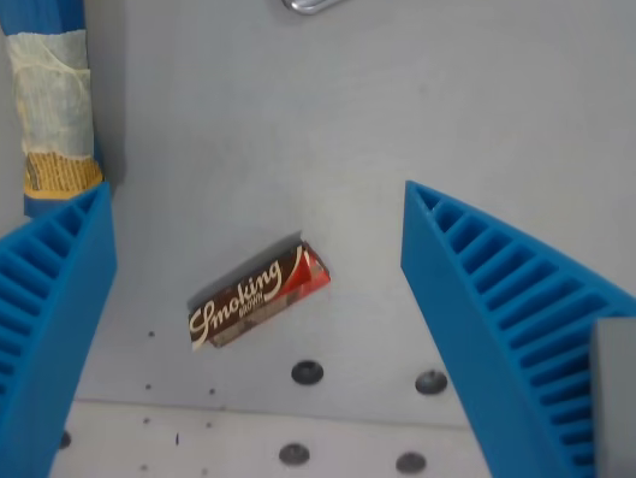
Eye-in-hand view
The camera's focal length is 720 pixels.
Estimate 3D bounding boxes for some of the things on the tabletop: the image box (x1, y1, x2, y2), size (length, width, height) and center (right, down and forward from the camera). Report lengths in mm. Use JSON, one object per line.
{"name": "brown rolling paper pack", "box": [189, 240, 331, 350], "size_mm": [78, 22, 25], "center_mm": [-33, 30, 374]}

